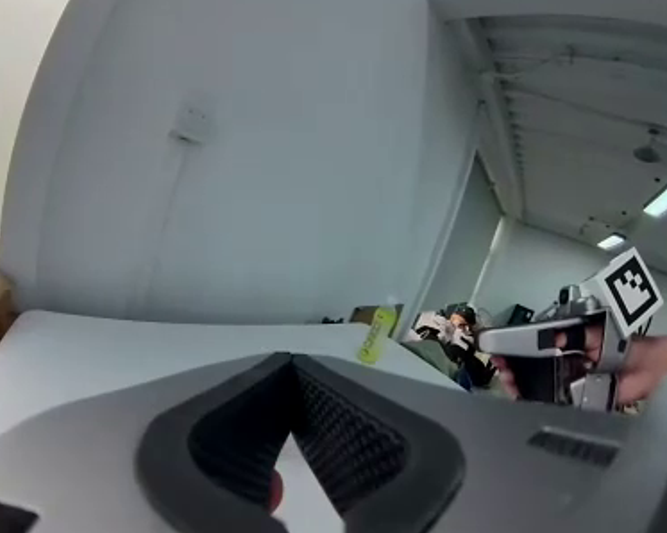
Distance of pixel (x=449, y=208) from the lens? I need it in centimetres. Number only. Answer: 198.9
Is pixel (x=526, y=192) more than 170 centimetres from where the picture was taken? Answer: yes
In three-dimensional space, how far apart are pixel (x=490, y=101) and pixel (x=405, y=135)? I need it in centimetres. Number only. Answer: 122.2
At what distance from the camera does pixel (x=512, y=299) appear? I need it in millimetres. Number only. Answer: 4378
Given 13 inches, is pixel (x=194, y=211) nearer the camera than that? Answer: no
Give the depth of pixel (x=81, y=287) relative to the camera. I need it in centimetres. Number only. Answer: 47.5
